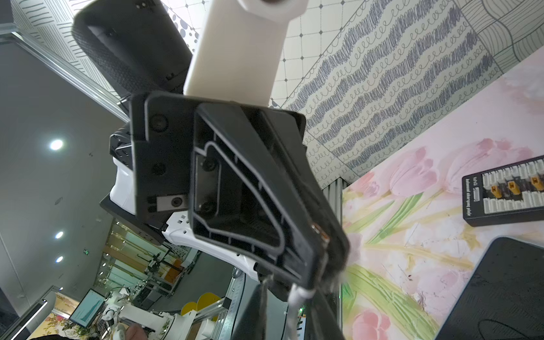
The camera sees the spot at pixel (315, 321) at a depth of 76 mm.
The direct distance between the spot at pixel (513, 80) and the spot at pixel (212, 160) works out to 497 mm.
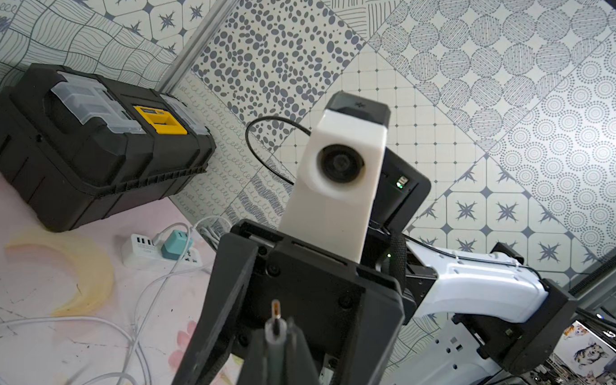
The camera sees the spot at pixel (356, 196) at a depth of 151 mm.
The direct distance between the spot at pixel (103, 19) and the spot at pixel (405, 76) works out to 630 mm.
